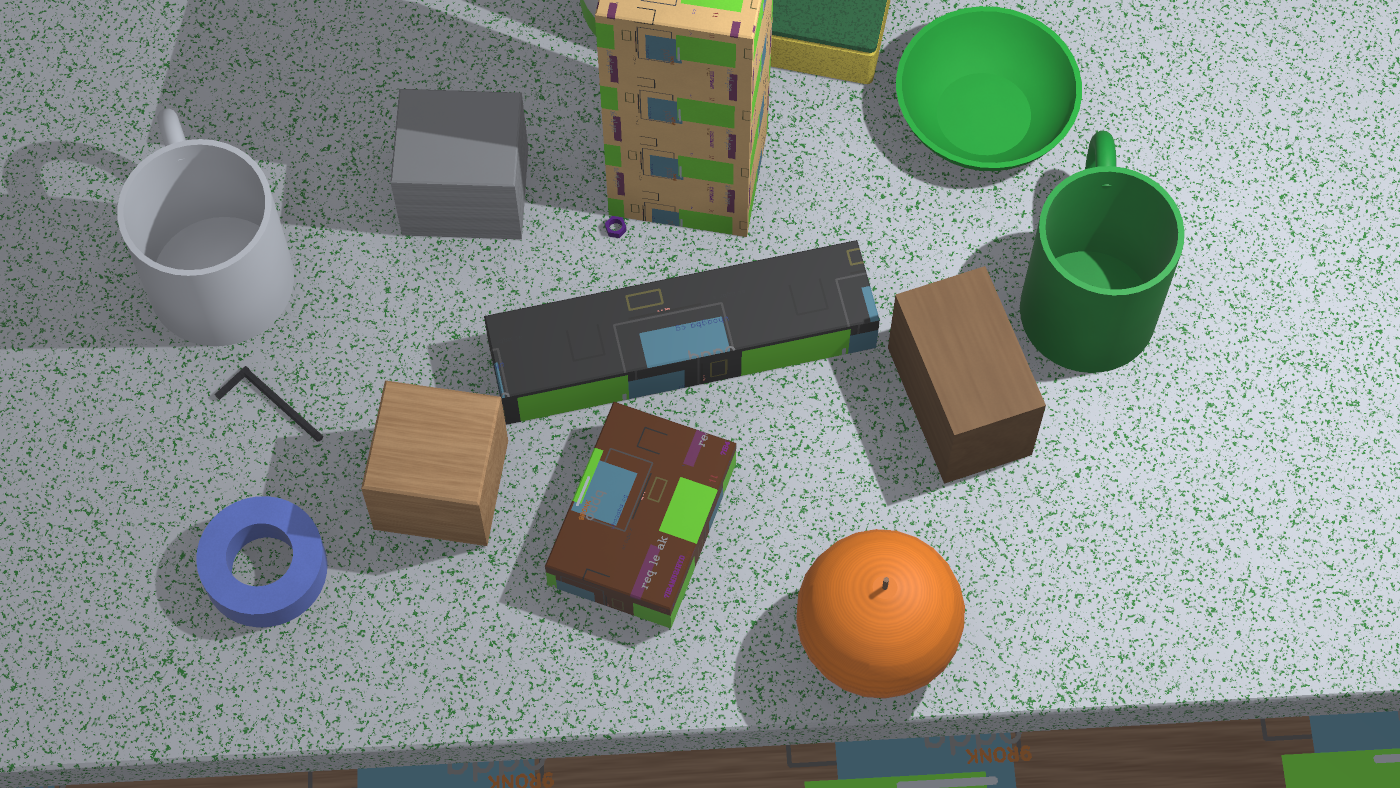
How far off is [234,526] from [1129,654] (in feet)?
1.416

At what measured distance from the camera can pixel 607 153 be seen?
1346mm

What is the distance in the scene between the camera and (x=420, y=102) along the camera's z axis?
1367 millimetres

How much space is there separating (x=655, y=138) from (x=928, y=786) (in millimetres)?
779

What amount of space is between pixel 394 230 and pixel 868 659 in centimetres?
34.6

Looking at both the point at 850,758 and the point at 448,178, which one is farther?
the point at 850,758

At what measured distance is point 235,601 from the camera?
4.276 feet

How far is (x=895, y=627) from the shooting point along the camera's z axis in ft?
4.085

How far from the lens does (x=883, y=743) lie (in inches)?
77.87

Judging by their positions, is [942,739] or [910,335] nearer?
[910,335]

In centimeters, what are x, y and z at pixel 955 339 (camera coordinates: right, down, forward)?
(12.2, -2.6, 131.2)

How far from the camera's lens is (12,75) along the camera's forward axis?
4.729 ft

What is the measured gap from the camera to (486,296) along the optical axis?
1.389 meters

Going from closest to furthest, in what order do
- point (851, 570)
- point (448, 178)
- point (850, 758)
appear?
1. point (851, 570)
2. point (448, 178)
3. point (850, 758)

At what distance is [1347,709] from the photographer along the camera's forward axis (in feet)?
4.339

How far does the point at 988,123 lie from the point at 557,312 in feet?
0.828

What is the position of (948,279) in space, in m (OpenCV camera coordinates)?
(0.119, -0.055, 1.325)
